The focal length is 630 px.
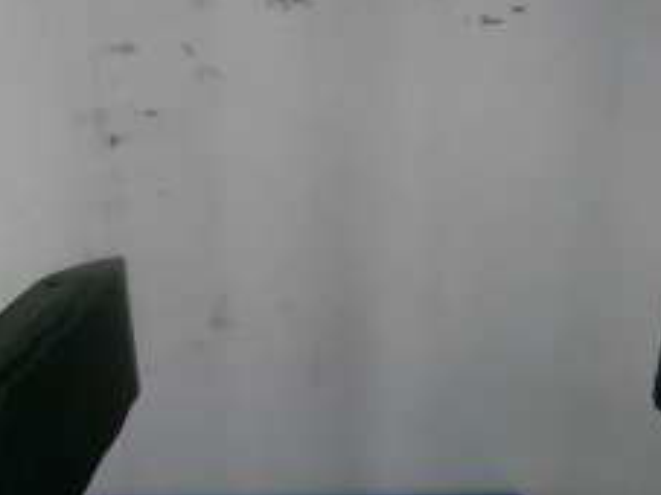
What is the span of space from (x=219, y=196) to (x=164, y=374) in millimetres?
73

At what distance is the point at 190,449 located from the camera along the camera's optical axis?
0.252 m

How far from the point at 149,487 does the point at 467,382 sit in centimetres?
13.5

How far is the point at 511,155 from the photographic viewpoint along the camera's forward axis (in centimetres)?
22.3

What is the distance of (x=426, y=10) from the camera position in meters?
0.213

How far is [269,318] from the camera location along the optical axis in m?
0.238

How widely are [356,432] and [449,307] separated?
6.2cm

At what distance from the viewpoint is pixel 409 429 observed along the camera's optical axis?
0.248 metres

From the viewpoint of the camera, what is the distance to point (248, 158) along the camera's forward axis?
0.738 ft

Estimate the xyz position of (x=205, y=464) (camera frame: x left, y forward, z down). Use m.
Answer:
(0.050, 0.253, 0.087)

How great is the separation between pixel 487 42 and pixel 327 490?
0.181m

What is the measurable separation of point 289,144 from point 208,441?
12.1 centimetres

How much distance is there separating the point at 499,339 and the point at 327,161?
9.3 cm

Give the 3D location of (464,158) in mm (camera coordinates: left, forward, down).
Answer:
(-47, 224, -31)

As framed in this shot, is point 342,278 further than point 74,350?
Yes

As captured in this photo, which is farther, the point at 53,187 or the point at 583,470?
the point at 583,470

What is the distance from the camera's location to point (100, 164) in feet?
0.744

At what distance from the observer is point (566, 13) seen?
0.212 meters

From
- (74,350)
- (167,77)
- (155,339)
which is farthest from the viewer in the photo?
(155,339)

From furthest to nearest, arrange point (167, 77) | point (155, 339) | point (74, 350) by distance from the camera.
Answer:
point (155, 339) → point (167, 77) → point (74, 350)

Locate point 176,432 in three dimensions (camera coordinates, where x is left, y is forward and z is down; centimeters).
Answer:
(6.1, 25.0, 7.3)

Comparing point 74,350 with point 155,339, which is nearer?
point 74,350

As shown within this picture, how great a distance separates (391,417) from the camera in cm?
24.7
